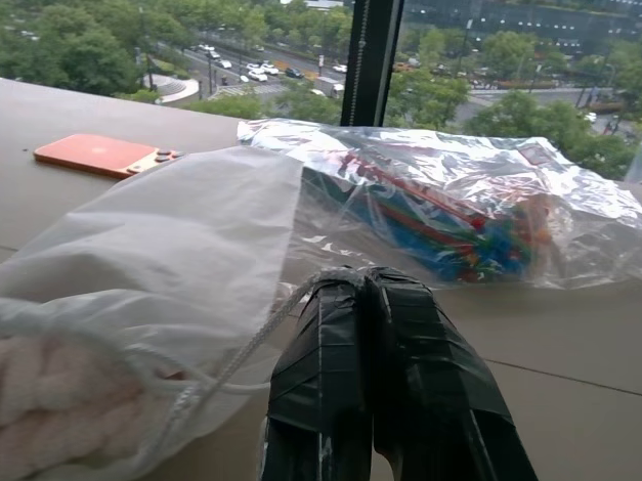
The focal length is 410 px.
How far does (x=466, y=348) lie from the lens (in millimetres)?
68

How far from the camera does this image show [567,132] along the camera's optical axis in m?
1.018

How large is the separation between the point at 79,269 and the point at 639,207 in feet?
1.431

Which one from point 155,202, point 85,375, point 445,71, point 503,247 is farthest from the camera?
point 445,71

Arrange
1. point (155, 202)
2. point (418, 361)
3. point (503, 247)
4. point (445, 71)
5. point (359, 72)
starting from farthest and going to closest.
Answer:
point (445, 71) > point (359, 72) > point (503, 247) > point (155, 202) > point (418, 361)

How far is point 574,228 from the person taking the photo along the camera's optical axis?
1.108 ft

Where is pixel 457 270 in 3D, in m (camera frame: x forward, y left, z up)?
(0.318, -0.107, -0.024)

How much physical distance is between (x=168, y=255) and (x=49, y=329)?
54 millimetres

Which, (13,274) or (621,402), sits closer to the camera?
(13,274)

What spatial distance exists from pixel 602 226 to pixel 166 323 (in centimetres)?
36.0

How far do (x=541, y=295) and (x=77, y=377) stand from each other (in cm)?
30.3

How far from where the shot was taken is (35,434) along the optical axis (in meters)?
0.138

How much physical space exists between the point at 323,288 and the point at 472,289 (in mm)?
252

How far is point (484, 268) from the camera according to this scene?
0.317 meters

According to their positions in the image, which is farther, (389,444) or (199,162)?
(199,162)

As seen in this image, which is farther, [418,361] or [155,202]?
[155,202]

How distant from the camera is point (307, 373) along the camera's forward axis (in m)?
0.062

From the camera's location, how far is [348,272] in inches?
3.56

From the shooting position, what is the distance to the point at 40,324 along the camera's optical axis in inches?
4.99

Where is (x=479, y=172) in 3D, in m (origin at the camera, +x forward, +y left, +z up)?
(0.356, -0.139, 0.060)

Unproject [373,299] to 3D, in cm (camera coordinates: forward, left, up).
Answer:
(8.1, -1.0, -1.2)

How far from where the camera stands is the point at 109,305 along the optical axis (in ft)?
0.422

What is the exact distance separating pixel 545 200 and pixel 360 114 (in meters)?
0.426
